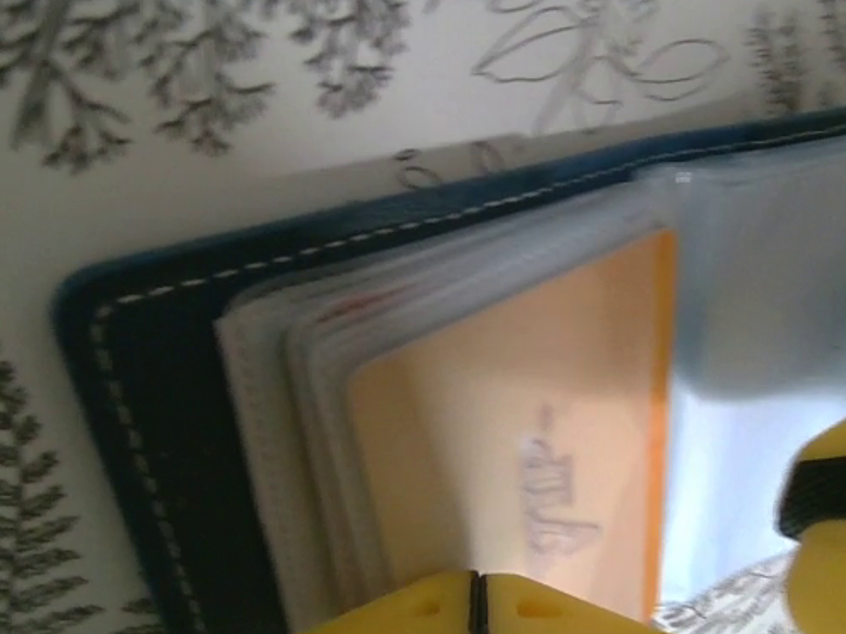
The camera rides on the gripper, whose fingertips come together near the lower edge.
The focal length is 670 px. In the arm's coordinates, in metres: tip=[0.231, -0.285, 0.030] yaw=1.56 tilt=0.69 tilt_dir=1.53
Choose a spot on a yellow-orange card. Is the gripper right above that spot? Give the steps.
Yellow-orange card: at (512, 426)
Where the gripper would land: (455, 581)
Offset right in the picture: about 0.012 m
Offset up in the picture: about 0.022 m
Picture right, in the arm's axes = (cos(yaw), sin(yaw)) = (cos(1.56), sin(1.56)) = (0.011, 1.000)
Picture up, in the arm's axes = (-sin(yaw), cos(yaw)) = (-1.000, 0.011)
Move = offset right * picture right + offset up * picture up = 0.012 * (0.011, 1.000) + 0.022 * (-1.000, 0.011) = (-0.022, 0.012) m
Goal = tip + move = (0.231, -0.285) + (-0.022, 0.012) = (0.209, -0.273) m
Distance to move = sqrt((-0.022)^2 + 0.012^2) = 0.025 m
Lined up (within 0.02 m)? 0.025 >= 0.02, so no
